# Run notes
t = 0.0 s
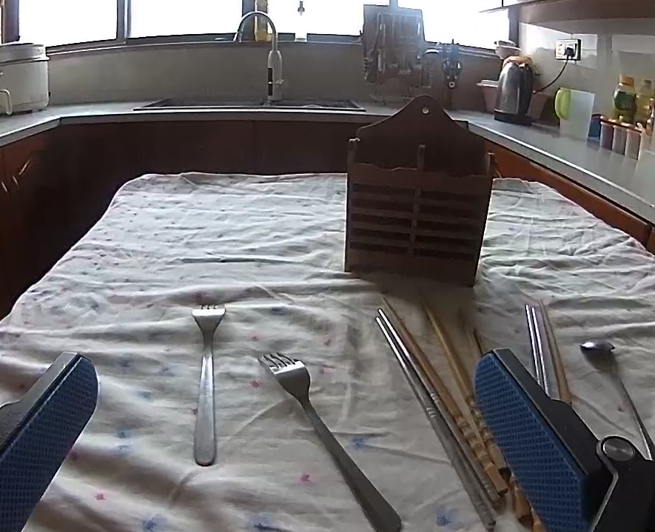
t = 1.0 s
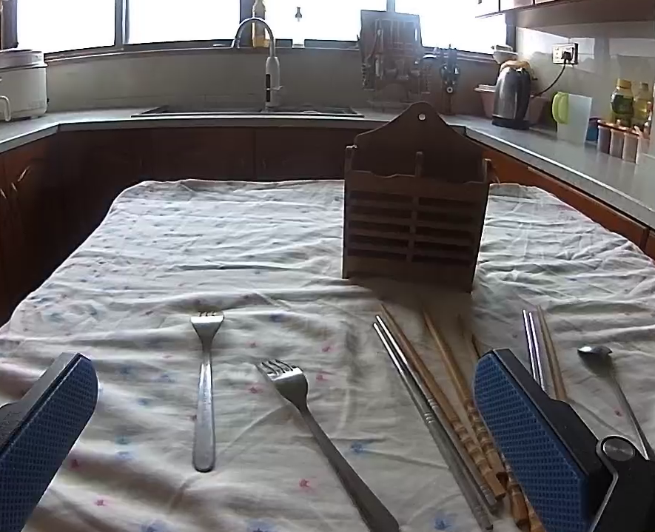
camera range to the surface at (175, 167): 145 cm
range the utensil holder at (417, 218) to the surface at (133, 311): 29 cm
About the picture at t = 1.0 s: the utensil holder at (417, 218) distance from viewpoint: 45 cm
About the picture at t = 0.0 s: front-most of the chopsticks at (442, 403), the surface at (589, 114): The chopsticks at (442, 403)
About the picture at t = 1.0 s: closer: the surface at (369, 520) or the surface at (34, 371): The surface at (369, 520)
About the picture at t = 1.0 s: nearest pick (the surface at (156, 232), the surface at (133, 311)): The surface at (133, 311)
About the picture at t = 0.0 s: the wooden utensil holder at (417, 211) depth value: 45 cm
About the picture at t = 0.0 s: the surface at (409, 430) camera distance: 28 cm
